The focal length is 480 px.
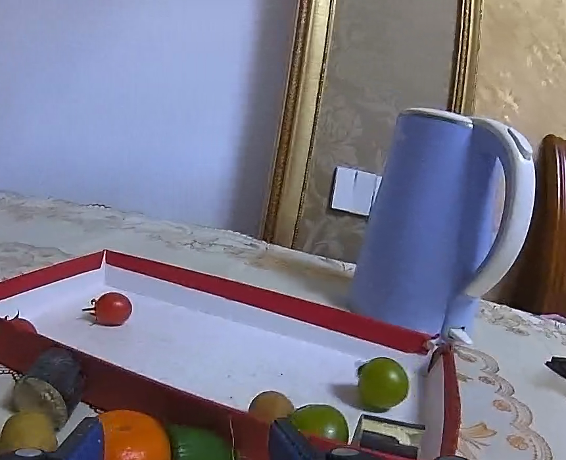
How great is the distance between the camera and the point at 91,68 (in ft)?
3.442

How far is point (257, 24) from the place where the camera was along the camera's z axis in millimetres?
1056

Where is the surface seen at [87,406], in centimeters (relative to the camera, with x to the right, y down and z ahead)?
(-10.6, 9.6, 24.2)

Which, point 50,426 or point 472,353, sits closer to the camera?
point 50,426

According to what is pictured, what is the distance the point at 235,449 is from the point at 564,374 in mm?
420

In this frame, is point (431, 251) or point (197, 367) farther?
point (431, 251)

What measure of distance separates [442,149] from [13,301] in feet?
1.331

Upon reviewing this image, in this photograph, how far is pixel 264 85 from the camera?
107.7 centimetres

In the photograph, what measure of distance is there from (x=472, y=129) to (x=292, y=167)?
569 millimetres

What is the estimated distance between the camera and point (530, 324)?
0.640 metres

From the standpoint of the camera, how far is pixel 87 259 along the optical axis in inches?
16.20

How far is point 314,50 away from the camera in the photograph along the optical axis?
97.0 centimetres

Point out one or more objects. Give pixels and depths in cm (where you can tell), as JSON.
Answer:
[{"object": "glossy round orange", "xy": [130, 455], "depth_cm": 17.2}, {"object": "brownish round fruit", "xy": [269, 404]}, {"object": "small dark box", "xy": [389, 435], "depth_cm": 22.4}, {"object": "yellowish round fruit", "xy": [26, 432], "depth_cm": 17.5}, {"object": "round green fruit", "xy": [381, 383], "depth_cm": 29.9}, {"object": "white floor", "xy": [248, 339], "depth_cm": 37.9}]

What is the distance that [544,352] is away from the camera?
1.732 ft

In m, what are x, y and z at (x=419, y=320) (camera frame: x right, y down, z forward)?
(0.138, 0.085, 0.475)

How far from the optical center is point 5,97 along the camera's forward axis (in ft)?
3.415

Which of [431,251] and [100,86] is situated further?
[100,86]

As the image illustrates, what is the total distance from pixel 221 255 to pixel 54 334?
0.345 m
